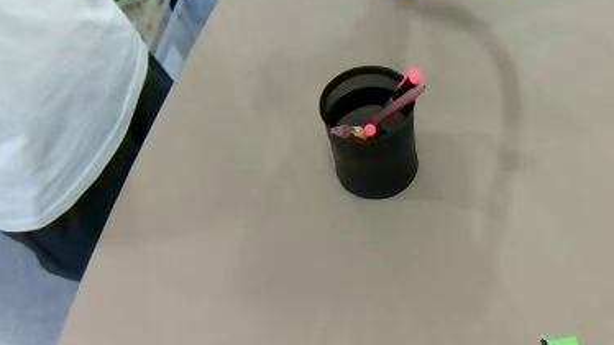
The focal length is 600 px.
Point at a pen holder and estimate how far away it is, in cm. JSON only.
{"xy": [378, 165], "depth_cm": 52.3}
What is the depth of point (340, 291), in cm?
53.2
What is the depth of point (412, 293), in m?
0.53
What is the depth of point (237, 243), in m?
0.56
